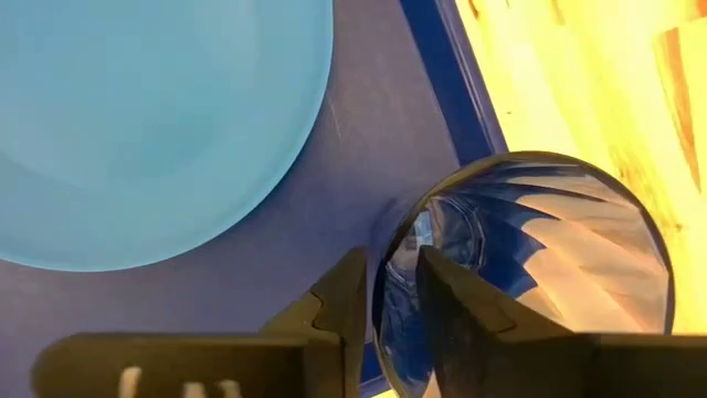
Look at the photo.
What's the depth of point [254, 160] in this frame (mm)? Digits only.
188
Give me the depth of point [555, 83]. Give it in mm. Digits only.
208
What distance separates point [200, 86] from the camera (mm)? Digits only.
194
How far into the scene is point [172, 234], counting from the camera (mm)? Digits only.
180
